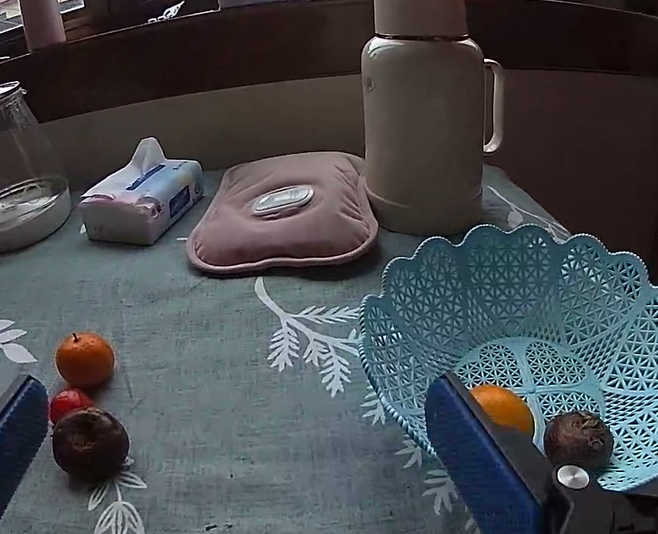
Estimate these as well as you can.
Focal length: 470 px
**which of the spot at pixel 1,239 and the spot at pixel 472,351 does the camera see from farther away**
The spot at pixel 1,239 is the farther one.

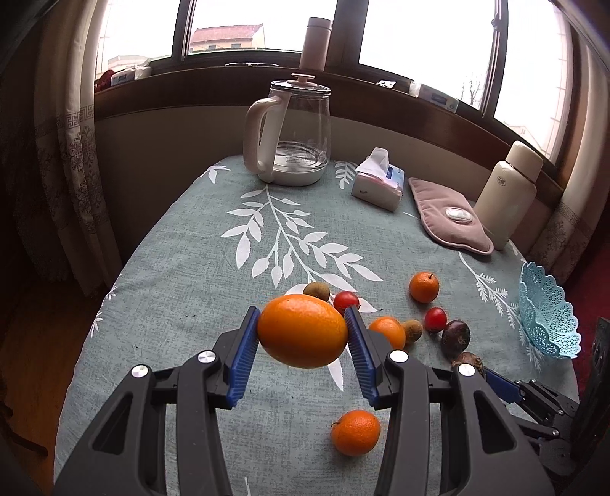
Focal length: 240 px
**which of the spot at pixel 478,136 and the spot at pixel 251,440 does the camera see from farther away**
The spot at pixel 478,136 is the farther one.

